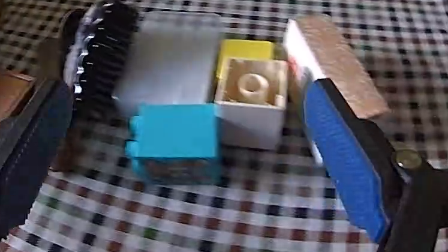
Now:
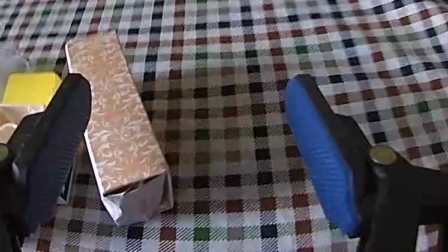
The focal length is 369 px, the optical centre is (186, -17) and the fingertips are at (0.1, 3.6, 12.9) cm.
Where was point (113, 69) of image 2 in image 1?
[336, 41]
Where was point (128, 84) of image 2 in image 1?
[347, 53]
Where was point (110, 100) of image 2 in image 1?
[339, 62]
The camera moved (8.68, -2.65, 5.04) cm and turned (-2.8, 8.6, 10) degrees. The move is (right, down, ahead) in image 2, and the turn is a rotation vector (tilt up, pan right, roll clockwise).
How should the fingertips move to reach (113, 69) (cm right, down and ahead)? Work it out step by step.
Same point in image 1: (336, 41)
Lens distortion: too large to triangulate
Depth ≈ 15.0 cm
Right of the camera ≈ -3.1 cm
Down from the camera ≈ 3.6 cm
From the fingertips = (right, down, depth) − fingertips = (-3.1, 3.6, 15.0) − (0.1, 3.6, 12.9) = (-3.2, 0.0, 2.1) cm
Would closing now pinch that exact spot? no
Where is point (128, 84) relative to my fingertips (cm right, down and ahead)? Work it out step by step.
Same point in image 1: (347, 53)
Lens distortion: too large to triangulate
Depth ≈ 14.3 cm
Right of the camera = (x − centre x) × depth ÷ focal length = (128 − 186) × 14.3 ÷ 369 = -2.2 cm
Down from the camera = (y − centre y) × depth ÷ focal length = (84 − (-17)) × 14.3 ÷ 369 = 3.9 cm
From the fingertips = (right, down, depth) − fingertips = (-2.2, 3.9, 14.3) − (0.1, 3.6, 12.9) = (-2.3, 0.3, 1.4) cm
Would closing now pinch that exact spot? maybe
